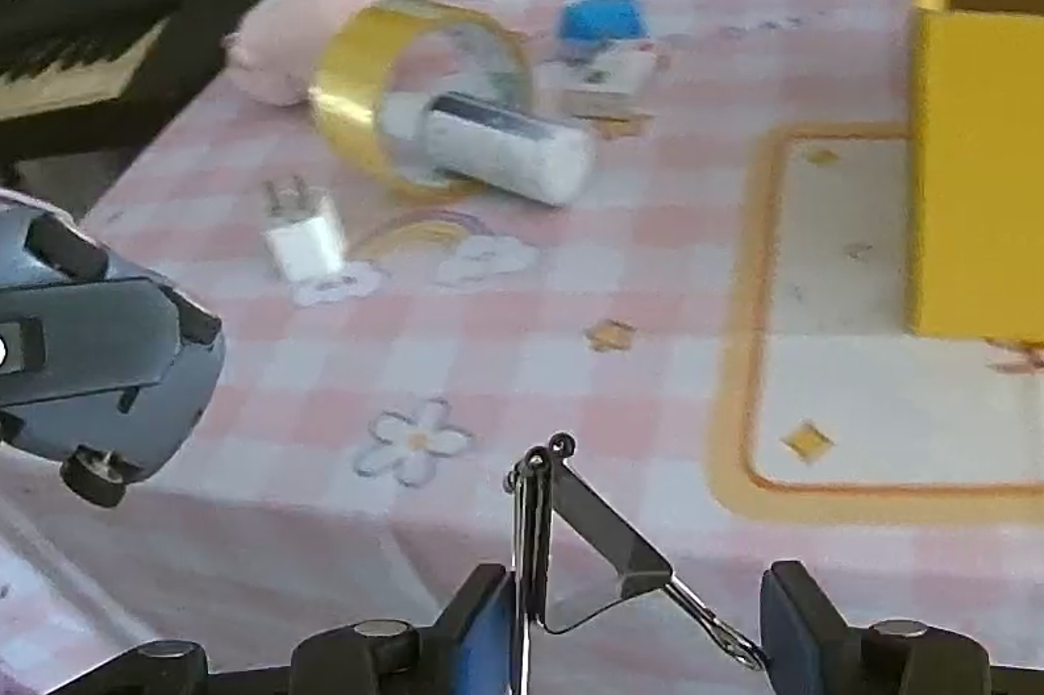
[request] relative to the camera, is the white tube farther or closer than the toy car?
[reply] Farther
[request] which way must the yellow tape roll travel sideways to end up centred in the photo?
[reply] Right
[request] Check this for me: is the white tube wider than 2 cm? Answer yes or no.
[reply] Yes
[request] Against the white tube, is the toy car down or up in the picture?
[reply] Down
[request] To bring the white tube to the pink pig toy, should the robot move it toward the left or the right side of the image?
[reply] Left
[request] Centring the white charger plug horizontally in the frame: does it need to travel right or left?
[reply] Right
